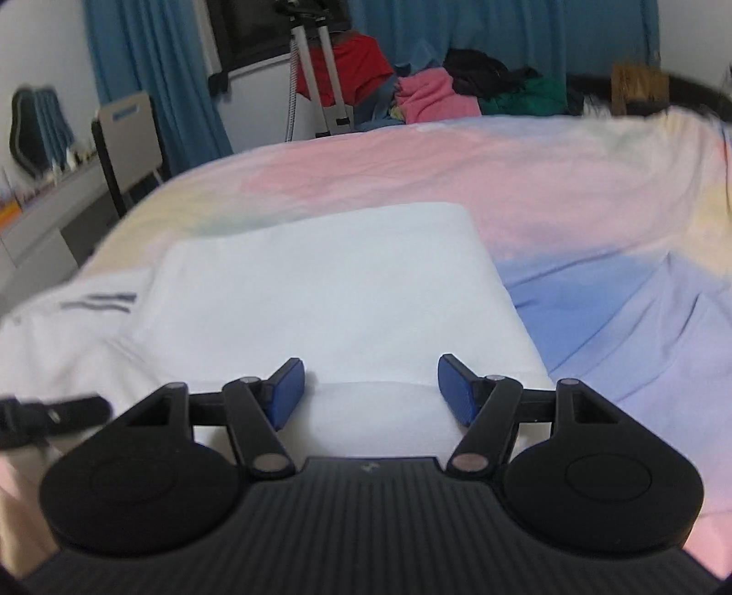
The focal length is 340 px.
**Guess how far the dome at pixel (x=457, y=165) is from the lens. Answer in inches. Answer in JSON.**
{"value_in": null}

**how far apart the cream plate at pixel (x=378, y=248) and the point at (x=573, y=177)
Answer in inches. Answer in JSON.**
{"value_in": null}

**What's the distance from my viewpoint to the pastel bedsheet at pixel (x=503, y=183), in inches? Answer in JSON.**
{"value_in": 14}

